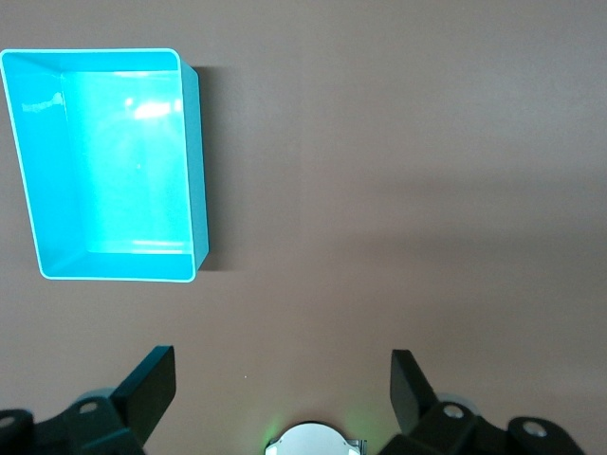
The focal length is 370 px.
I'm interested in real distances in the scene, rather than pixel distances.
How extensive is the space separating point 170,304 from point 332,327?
29.7 centimetres

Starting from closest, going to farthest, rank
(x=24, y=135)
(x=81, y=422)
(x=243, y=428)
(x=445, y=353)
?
(x=81, y=422), (x=24, y=135), (x=445, y=353), (x=243, y=428)

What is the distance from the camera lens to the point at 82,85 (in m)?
0.58

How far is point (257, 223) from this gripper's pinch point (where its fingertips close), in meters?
0.47

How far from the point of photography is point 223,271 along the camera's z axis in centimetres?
64.5

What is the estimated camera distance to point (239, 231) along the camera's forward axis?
0.63 m

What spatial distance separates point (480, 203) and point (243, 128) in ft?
1.32

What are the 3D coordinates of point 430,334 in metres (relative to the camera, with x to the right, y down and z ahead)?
(0.223, 0.185, 0.661)

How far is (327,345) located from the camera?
674 millimetres

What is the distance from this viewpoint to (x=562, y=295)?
0.63m

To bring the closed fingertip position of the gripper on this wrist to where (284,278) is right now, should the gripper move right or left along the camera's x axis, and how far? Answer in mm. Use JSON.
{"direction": "left", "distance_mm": 29}

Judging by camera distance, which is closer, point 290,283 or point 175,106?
point 175,106

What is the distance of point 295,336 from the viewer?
2.203 feet

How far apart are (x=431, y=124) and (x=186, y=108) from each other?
36.8 centimetres

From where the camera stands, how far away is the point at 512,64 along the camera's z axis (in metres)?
0.55

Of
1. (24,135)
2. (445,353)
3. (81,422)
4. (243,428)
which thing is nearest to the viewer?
(81,422)

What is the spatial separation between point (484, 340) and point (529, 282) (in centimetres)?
13.1

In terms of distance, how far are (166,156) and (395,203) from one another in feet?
1.25

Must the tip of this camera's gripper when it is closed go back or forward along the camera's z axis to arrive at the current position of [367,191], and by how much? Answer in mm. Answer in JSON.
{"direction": "forward", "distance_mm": 437}

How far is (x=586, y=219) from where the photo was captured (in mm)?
599

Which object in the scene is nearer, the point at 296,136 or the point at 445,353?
the point at 296,136

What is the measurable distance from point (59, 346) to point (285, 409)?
449 millimetres

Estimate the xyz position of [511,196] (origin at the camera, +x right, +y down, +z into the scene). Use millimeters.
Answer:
(334, -57, 594)

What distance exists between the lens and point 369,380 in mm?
689

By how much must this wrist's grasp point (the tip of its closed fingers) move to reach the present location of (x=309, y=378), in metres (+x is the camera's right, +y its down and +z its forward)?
(0.016, 0.216, 0.529)

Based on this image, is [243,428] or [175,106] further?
[243,428]

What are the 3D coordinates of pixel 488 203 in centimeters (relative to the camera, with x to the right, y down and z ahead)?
(29.8, -4.6, 59.8)
